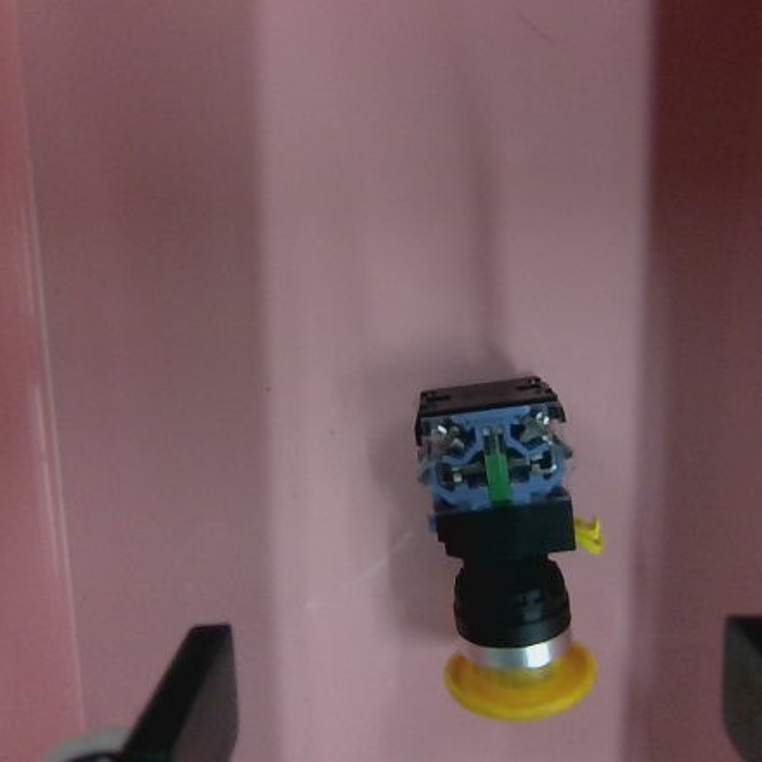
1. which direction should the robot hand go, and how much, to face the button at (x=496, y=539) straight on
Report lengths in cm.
0.7 centimeters right, 1.0 centimeters up
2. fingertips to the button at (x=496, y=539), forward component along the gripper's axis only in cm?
about 2.8 centimeters
